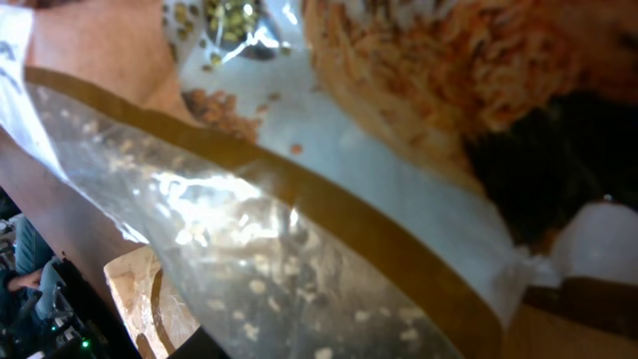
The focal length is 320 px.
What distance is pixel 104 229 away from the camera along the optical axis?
25.3 centimetres

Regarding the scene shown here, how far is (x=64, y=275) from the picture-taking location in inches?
16.98

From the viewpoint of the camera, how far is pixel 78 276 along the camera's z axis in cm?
41.0

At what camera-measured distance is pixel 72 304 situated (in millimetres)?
400

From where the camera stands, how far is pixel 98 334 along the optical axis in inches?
15.02
